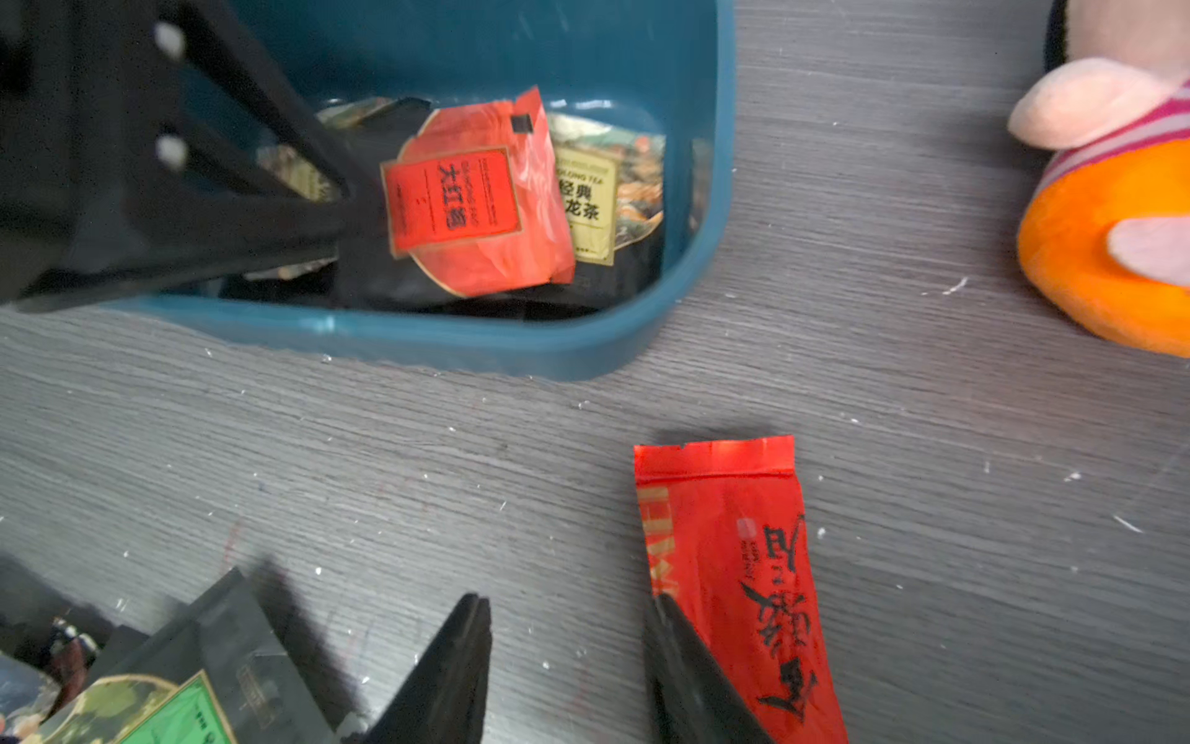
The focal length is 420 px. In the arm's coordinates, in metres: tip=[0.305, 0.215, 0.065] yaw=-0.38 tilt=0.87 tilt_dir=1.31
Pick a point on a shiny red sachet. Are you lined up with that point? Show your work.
Shiny red sachet: pixel (734, 579)
Spot straight below the gripper: (599, 596)
Gap right in the image ≈ 0.043 m
Gap up in the image ≈ 0.005 m
Image right, in the arm's axes = (cos(yaw), sin(yaw)) = (cos(-0.38), sin(-0.38)) = (0.929, -0.371)
Image up, in the arm's axes = (-sin(yaw), cos(yaw)) = (0.371, 0.929)
Move = gap right · image right + gap up · image up = 0.043 · (0.929, -0.371) + 0.005 · (0.371, 0.929) = (0.042, -0.011) m
Goal = tip + move = (0.305, 0.215) + (0.042, -0.011) = (0.347, 0.204) m
Length of the move = √(0.042² + (-0.011)²) = 0.043 m
Lined up (within 0.02 m)? 0.043 ≥ 0.02, so no
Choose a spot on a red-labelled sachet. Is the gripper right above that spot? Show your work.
Red-labelled sachet: pixel (477, 199)
Spot straight below the gripper: (599, 596)
Gap right in the image ≈ -0.036 m
Gap up in the image ≈ 0.117 m
Image right, in the arm's axes = (cos(yaw), sin(yaw)) = (cos(-0.38), sin(-0.38)) = (0.929, -0.371)
Image up, in the arm's axes = (-sin(yaw), cos(yaw)) = (0.371, 0.929)
Move = gap right · image right + gap up · image up = -0.036 · (0.929, -0.371) + 0.117 · (0.371, 0.929) = (0.010, 0.122) m
Goal = tip + move = (0.305, 0.215) + (0.010, 0.122) = (0.315, 0.337) m
Length of the move = √(0.010² + 0.122²) = 0.122 m
Lined up (within 0.02 m)? 0.122 ≥ 0.02, so no
